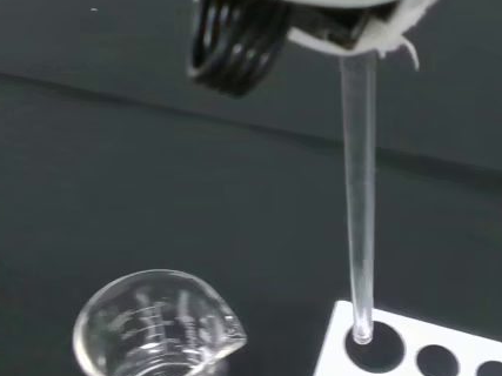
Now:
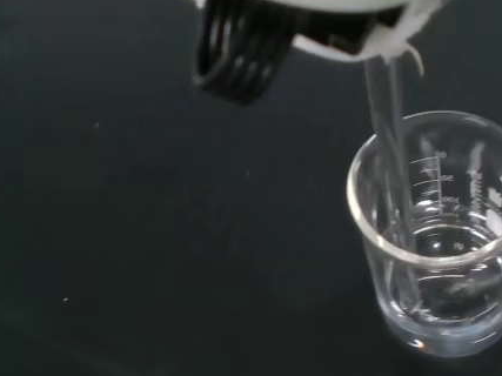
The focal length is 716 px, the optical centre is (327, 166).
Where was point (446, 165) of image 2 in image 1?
[165, 311]
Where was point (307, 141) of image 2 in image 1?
[47, 299]
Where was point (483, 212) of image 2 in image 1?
[198, 348]
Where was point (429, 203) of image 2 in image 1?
[152, 346]
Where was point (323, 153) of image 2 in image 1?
[62, 309]
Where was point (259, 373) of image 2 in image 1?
out of view
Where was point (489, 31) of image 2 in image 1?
[208, 195]
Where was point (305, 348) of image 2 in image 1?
out of view
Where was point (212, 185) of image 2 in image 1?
out of view
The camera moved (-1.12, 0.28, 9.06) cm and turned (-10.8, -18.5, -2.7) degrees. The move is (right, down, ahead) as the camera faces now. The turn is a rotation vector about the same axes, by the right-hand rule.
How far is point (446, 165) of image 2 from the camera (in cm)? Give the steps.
Same point in image 1: (165, 311)
Lens distortion: small
Corrected for the turn = (165, 311) rotated by (10.8, 18.5, 2.7) degrees = (397, 169)
Shift in x = 397 - 446 = -49 px
Pixels from centre = 397 - 327 = 70 px
Depth = (focal length * move right - pixels from centre * move ahead) / shift = (716 * (-1.12) - 70 * 9.06) / (-49) = (-801.92 - 634.2) / (-49) = -1436.12 / (-49) = 29.3 cm
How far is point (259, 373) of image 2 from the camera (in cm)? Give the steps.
Same point in image 1: out of view, so can't triangulate
Depth: about 33.1 cm
